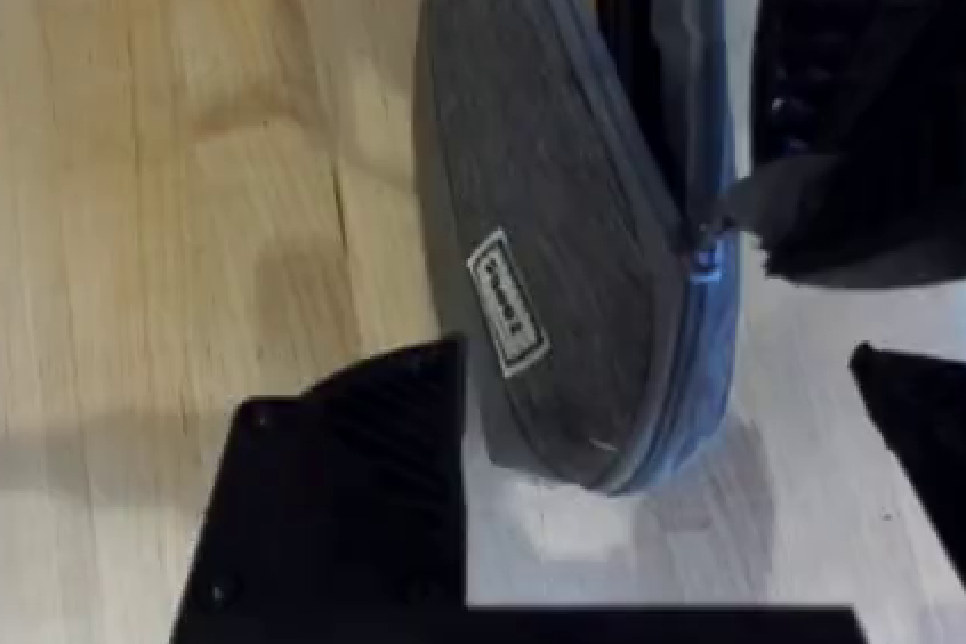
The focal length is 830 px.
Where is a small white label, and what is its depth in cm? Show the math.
Position in the image: (517, 334)
Edge pixels: (486, 237), (528, 365)
Apparent size = √((528 - 486)² + (365 - 237)²) = 135 px
True size ≈ 3.9 cm
Depth = focal length · true size / apparent size = 830 · 3.9 / 135 = 24.0 cm
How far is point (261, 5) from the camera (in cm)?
30.9
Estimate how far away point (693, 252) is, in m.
0.175
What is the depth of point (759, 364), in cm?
31.0
